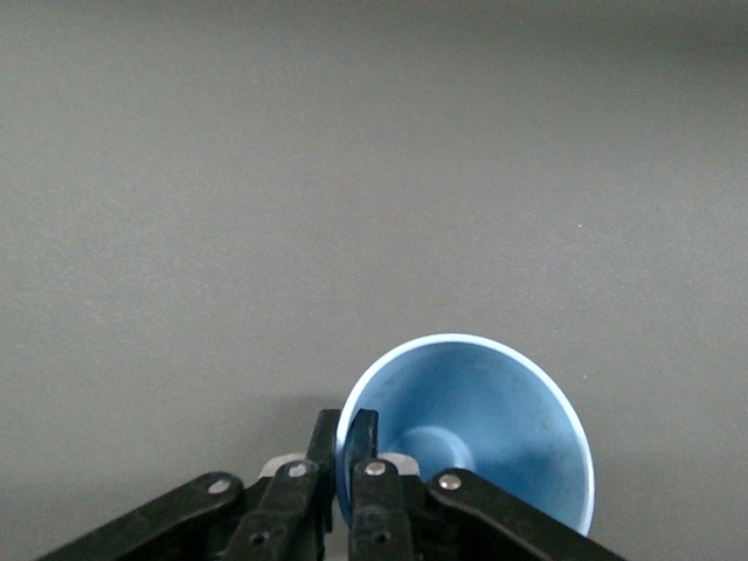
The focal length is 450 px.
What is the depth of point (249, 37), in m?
0.27
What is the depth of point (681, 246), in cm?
27.4
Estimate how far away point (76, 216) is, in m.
0.24
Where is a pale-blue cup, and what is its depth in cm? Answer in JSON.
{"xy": [461, 402], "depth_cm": 19.0}
